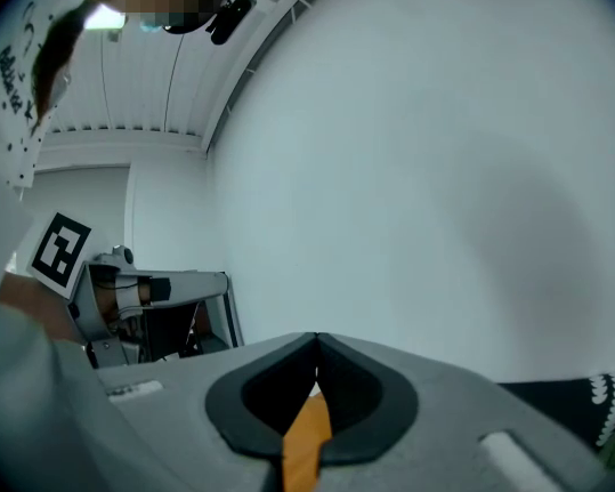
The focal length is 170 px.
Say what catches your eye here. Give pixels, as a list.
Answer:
- orange cushion (307, 451)

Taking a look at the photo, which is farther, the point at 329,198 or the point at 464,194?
the point at 329,198

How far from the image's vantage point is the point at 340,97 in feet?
1.678

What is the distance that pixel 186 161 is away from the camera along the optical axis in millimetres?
1918

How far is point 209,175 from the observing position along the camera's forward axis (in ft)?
6.717

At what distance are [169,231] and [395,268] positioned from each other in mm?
2257

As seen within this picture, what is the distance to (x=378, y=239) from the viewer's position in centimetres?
46.0

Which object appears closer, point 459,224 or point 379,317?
point 459,224

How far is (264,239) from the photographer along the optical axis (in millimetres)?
987

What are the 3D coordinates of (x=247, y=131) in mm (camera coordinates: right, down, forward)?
(-477, -883, 1164)

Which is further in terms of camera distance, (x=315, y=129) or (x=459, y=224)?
(x=315, y=129)

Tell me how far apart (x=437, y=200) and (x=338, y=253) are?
34.1cm

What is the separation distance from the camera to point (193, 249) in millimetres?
1841

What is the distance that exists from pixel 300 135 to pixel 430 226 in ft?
2.133

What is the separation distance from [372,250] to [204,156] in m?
2.606

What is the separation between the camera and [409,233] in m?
0.391

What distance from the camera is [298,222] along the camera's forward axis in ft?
2.409

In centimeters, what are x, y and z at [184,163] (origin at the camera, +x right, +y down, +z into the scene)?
(-163.7, -107.9, 189.5)
